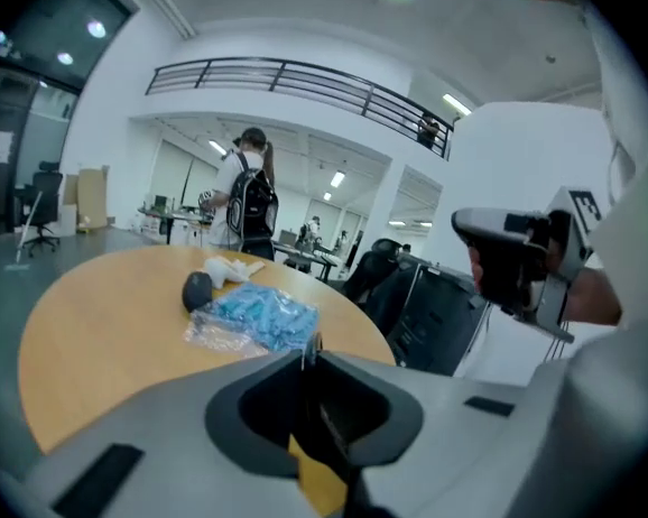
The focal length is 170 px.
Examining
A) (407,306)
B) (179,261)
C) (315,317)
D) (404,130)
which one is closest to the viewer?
(315,317)

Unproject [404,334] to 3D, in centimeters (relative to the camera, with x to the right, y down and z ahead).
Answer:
(66.8, 61.6, 125.5)

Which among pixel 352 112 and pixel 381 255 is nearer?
pixel 381 255

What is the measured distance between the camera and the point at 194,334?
0.816 feet

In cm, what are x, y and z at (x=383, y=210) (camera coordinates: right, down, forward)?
(84.7, -69.0, 229.5)

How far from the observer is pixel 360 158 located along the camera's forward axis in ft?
9.723

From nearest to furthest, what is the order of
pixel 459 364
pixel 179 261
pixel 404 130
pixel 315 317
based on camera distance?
pixel 315 317
pixel 179 261
pixel 459 364
pixel 404 130

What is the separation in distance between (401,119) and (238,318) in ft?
11.173

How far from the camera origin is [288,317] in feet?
1.174

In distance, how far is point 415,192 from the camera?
10.985ft

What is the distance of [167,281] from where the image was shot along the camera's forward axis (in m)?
0.364

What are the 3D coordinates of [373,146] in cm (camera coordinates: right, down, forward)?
(71.0, -157.9, 210.7)

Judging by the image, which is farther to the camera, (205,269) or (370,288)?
(370,288)

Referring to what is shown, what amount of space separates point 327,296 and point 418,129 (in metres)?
3.210

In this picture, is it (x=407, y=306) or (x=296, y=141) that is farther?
(x=296, y=141)

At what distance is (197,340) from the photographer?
0.242 m

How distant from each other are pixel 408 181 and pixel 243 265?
11.261 feet

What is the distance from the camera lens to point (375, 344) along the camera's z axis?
436 mm

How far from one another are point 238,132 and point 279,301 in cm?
397.7

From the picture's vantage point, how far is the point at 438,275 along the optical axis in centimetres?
106.1

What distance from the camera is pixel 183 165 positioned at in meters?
3.438

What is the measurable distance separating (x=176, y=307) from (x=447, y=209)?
2.941 meters

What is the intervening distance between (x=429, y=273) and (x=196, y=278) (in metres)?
1.401
